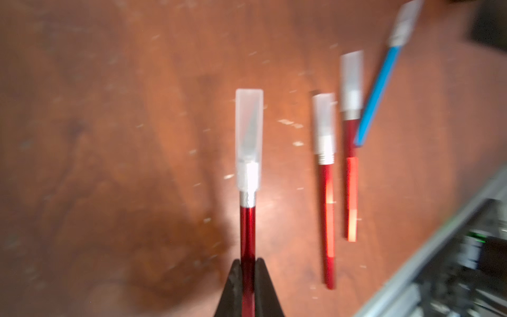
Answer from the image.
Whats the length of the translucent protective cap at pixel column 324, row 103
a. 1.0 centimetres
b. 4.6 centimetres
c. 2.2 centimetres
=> b. 4.6 centimetres
